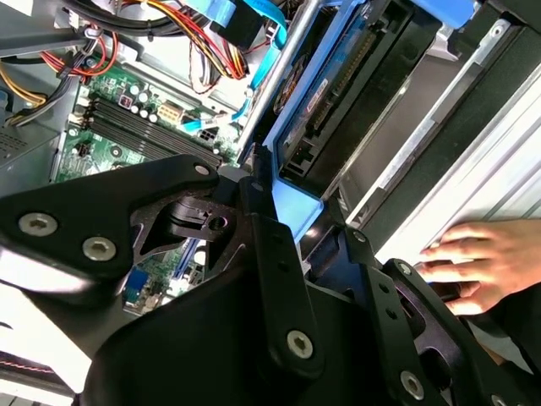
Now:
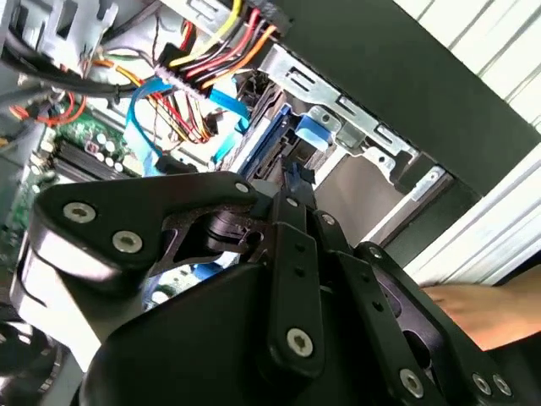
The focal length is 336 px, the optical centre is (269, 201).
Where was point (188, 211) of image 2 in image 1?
on the gripper
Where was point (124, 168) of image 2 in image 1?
[159, 119]
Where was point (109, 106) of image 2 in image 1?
[138, 58]
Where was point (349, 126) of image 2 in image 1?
out of view
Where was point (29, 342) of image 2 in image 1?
hidden
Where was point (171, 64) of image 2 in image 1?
out of view
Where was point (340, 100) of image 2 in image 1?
out of view
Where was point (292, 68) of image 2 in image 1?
out of view
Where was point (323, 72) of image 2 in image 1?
out of view
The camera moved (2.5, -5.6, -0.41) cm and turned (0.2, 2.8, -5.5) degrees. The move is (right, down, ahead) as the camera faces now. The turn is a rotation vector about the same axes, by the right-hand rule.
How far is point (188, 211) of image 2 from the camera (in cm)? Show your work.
Same point in image 1: it moves with the camera, so can't triangulate
Depth by eye ≈ 9.2 cm
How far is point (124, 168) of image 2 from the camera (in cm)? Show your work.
Same point in image 1: (159, 119)
Lens distortion: small
Without the rotation = (159, 119) rotated by (-0.2, -2.8, 5.5) degrees = (149, 108)
Shift in y = 108 - 168 = -60 px
Pixels from centre = 108 - 201 = -93 px
Depth = (focal length × move down - pixels from centre × move ahead) / shift = (336 × (-5.6) - (-93) × (-0.41)) / (-60) = (-1881.6 - 38.13) / (-60) = -1919.73 / (-60) = 32.0 cm
